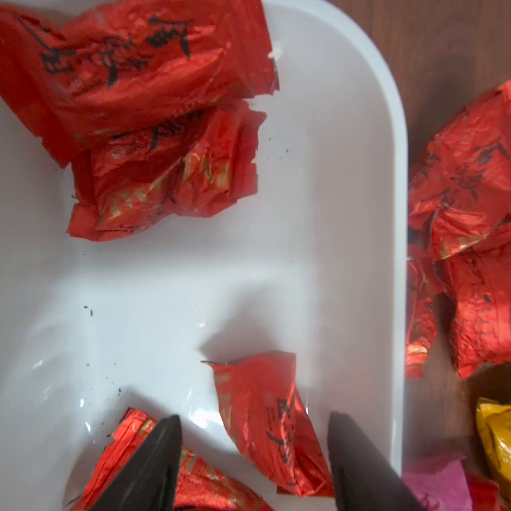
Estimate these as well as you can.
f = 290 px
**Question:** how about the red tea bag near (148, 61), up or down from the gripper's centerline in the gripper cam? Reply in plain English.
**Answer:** As shown by the wrist cam, the gripper reaches the red tea bag near (148, 61) in aim by moving up.

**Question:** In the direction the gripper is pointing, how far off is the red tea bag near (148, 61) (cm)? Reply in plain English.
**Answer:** Counting only the direction the gripper points, the red tea bag near (148, 61) is ahead of the jaw tips by 6.0 cm.

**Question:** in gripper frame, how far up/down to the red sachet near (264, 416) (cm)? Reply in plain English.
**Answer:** For the arm to point straight at the red sachet near (264, 416), its up/down shift in the gripper's frame is 4.2 cm down.

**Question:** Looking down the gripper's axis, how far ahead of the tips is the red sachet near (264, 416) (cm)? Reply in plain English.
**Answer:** The along-axis distance from the fingertips to the red sachet near (264, 416) works out to 3.2 cm.

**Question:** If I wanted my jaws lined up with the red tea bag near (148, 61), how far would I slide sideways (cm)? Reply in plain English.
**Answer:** The lateral offset of the red tea bag near (148, 61) from the gripper fingertips is 4.0 cm to the left.

